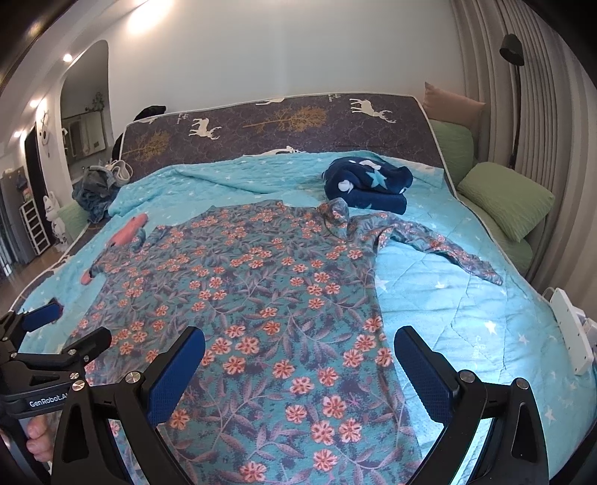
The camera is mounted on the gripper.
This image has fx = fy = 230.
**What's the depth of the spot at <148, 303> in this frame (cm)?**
It's roughly 26.2 centimetres from the lens.

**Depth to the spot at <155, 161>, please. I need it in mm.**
Its depth is about 1088 millimetres.

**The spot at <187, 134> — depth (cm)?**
It's about 110.6 centimetres away.

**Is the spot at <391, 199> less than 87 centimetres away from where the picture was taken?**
yes

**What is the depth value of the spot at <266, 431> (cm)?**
That's 14.2 centimetres.

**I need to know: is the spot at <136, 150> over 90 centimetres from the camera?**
yes

